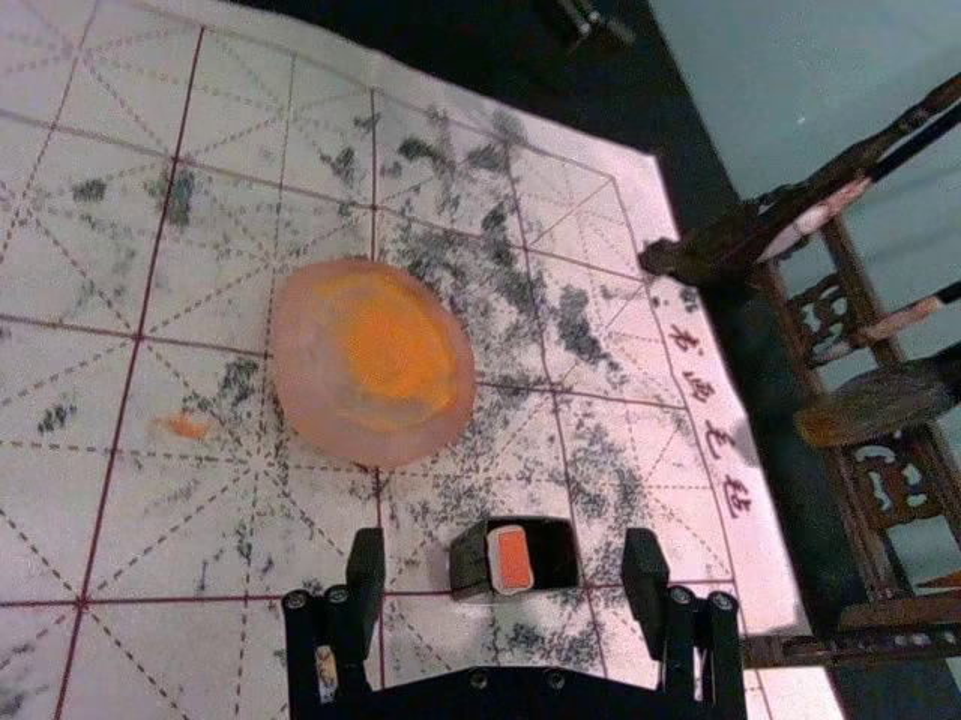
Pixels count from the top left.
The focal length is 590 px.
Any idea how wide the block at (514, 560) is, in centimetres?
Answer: 1.3 cm
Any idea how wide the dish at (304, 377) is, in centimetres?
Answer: 9.2 cm
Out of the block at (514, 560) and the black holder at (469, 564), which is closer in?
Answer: the block
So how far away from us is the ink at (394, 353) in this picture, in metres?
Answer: 0.269 m
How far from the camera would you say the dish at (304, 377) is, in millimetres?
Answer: 247 mm
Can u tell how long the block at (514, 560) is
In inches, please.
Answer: 0.8 in
